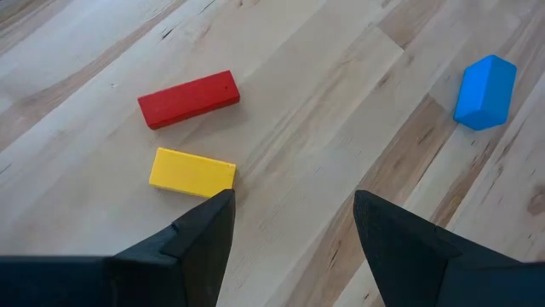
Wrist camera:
### how far forward must the claw go to be level with the blue block near [481, 112]
Measure in m.
0.148 m

### how far forward must the claw go to be level with the yellow block near [196, 175]
Measure in m.
0.094 m

### how far forward must the claw go to be level with the red block near [207, 94]
Measure in m.
0.127 m

